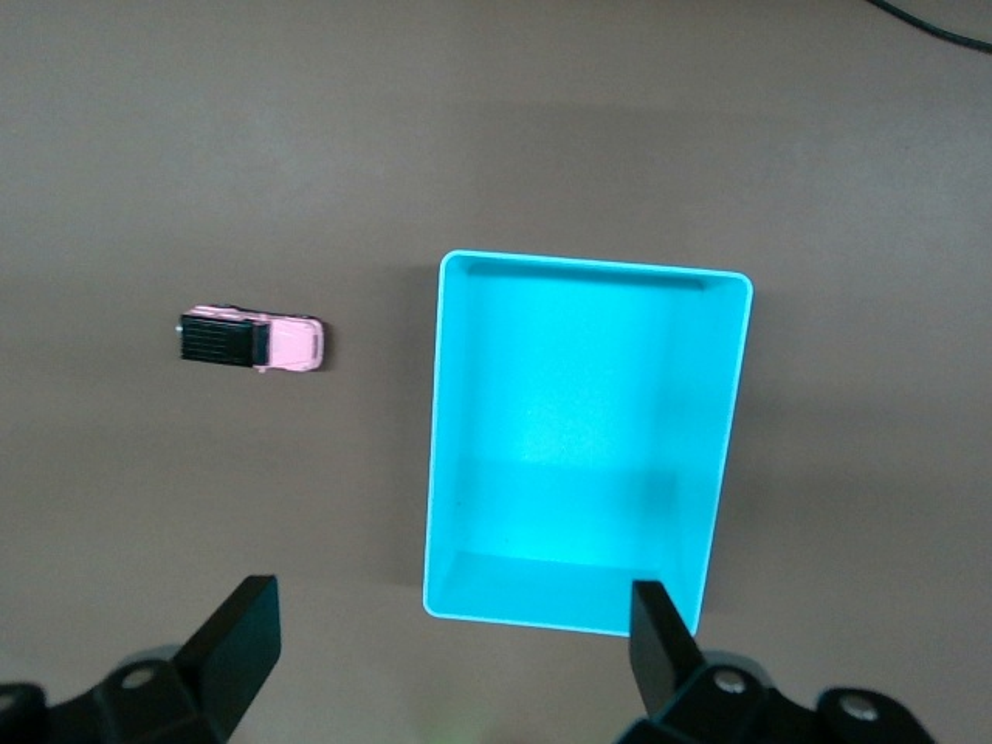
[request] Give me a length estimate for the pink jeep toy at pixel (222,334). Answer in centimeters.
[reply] 12.2 cm end to end.
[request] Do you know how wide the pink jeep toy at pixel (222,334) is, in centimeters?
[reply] Somewhere near 4.9 cm.
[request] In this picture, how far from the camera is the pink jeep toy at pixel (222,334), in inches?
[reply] I'd say 20.0 in.
